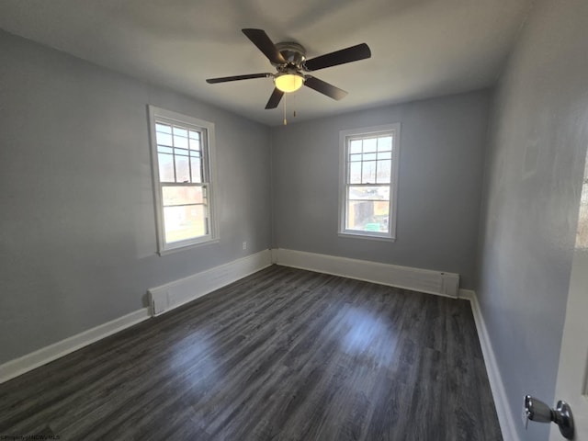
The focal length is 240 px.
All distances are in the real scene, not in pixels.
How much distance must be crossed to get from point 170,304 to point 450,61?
12.9 ft

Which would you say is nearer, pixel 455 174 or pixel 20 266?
pixel 20 266

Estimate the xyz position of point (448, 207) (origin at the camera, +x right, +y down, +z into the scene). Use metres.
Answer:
(2.03, -0.17, 3.19)

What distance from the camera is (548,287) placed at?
1.05m

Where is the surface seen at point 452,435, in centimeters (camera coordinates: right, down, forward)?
(93, 127, 143)

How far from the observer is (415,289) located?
11.3 ft

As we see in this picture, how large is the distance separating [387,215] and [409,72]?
188 cm

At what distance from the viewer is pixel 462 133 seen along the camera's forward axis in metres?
3.03

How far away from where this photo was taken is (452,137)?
3.09 m

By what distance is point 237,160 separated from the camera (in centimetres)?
387

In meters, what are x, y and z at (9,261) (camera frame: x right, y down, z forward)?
(-2.20, 0.32, 1.89)

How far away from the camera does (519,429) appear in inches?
50.6

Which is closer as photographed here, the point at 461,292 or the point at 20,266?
the point at 20,266

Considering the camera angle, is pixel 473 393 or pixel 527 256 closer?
pixel 527 256

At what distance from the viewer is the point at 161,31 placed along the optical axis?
1852 mm

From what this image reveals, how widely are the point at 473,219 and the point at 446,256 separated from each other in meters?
0.58

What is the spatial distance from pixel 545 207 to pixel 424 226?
2.33 m

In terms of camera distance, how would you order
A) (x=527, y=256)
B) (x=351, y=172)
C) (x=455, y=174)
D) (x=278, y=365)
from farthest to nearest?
1. (x=351, y=172)
2. (x=455, y=174)
3. (x=278, y=365)
4. (x=527, y=256)

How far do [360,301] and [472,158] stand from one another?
2.26 m

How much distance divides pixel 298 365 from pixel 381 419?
713 mm

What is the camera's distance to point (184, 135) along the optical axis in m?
3.14

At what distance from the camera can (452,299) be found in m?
3.16

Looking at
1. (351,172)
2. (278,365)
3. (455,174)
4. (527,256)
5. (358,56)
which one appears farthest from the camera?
(351,172)
